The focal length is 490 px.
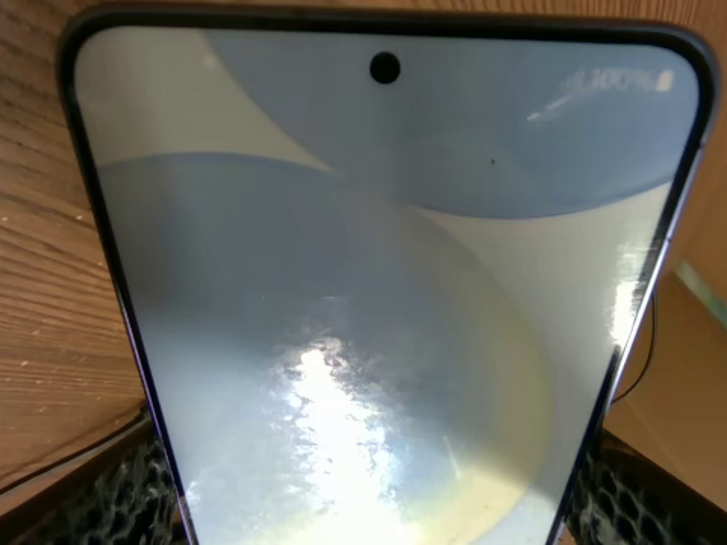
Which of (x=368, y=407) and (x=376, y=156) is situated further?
(x=368, y=407)

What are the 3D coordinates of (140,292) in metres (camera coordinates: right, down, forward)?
(-0.033, 0.003, 0.073)

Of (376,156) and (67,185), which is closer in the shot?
(376,156)

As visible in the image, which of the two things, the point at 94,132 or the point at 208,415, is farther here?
the point at 208,415

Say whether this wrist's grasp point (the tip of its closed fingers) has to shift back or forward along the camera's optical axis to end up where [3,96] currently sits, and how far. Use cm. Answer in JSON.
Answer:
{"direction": "forward", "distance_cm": 2.7}

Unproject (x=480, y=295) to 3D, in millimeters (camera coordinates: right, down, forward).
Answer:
(17, 3, 70)

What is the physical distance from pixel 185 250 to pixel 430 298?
35mm

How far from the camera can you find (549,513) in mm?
89

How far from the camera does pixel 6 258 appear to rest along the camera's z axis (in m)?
0.162

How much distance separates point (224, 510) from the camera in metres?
0.097

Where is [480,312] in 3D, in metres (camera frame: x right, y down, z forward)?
(0.017, 0.006, 0.071)

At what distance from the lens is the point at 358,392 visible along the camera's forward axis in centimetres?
8.1

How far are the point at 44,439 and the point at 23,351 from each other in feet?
0.307

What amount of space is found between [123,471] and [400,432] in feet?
0.143

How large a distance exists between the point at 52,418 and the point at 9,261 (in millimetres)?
128

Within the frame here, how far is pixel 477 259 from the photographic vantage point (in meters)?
0.067

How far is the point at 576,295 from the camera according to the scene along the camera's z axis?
0.224 ft

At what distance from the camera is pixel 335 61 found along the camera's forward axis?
57 millimetres

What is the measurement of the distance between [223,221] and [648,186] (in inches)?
2.17

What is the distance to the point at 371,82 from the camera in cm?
5.8

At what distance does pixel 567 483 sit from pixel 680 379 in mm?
959

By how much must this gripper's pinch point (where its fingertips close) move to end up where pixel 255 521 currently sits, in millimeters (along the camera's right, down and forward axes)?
(-24, 15, 2)

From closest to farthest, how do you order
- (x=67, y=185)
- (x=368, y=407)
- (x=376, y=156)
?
(x=376, y=156) < (x=368, y=407) < (x=67, y=185)

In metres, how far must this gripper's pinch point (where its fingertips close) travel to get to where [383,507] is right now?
0.012

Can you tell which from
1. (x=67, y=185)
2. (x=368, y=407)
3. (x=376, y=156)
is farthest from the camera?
(x=67, y=185)

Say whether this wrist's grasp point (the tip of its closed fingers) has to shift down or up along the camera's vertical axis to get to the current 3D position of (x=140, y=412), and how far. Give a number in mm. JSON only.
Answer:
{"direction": "down", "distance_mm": 47}

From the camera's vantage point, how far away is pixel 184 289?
0.073 meters
